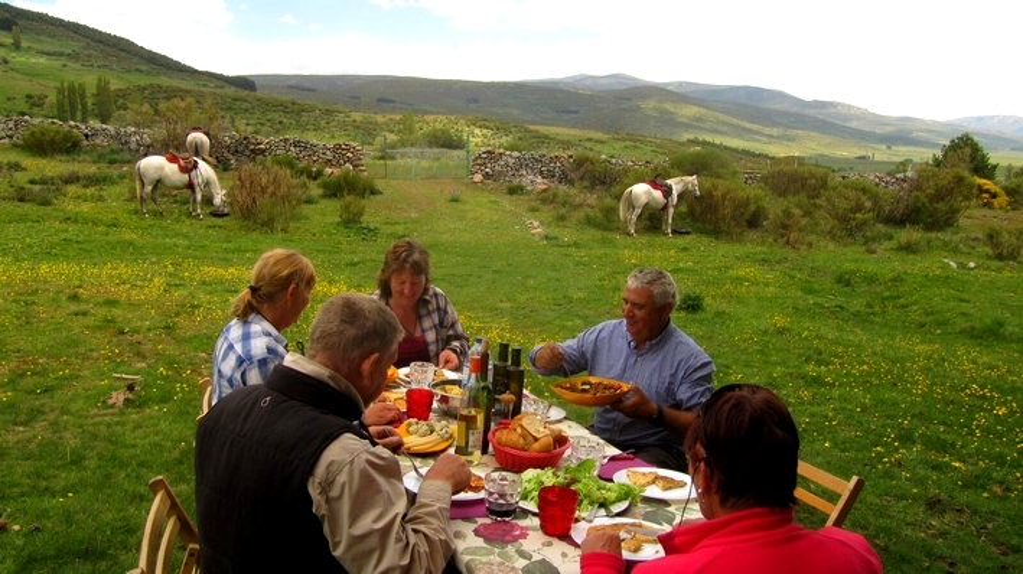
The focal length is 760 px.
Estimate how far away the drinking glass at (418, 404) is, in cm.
354.3
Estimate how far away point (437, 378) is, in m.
4.35
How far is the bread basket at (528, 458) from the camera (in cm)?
299.6
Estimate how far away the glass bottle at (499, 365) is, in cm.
354.9
